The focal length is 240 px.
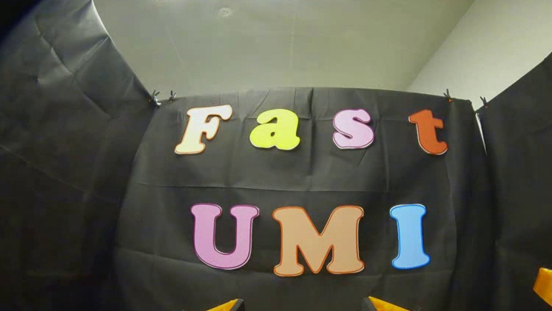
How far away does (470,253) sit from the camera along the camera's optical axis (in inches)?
23.74

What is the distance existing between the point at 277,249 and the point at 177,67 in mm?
2166

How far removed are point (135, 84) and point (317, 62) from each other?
1.65 m

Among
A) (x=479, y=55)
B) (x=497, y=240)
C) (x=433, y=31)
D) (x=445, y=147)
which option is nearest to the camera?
(x=497, y=240)

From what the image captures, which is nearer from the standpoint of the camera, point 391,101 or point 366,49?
point 391,101

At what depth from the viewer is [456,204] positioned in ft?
2.34

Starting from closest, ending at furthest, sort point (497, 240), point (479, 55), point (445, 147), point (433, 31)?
1. point (497, 240)
2. point (445, 147)
3. point (479, 55)
4. point (433, 31)

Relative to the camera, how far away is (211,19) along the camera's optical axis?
158.8 cm

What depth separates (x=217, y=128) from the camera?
109.0 centimetres

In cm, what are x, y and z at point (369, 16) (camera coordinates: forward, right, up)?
(150.2, 69.4, 133.5)

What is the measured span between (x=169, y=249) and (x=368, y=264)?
817 mm

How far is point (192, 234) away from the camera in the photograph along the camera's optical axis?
0.88 metres

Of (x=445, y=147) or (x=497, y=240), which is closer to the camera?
(x=497, y=240)

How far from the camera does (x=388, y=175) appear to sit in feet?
2.82

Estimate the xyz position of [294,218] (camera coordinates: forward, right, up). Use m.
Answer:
(0.838, 0.068, -0.266)

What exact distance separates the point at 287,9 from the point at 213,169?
59.42 inches

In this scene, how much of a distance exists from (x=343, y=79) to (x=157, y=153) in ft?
6.40

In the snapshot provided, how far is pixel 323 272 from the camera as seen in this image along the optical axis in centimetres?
72.9

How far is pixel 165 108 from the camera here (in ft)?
3.97

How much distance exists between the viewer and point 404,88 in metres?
2.26

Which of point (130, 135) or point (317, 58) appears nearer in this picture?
point (130, 135)

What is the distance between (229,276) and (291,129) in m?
0.74

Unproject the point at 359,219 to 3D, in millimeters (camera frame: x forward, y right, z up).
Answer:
(798, 311, -267)
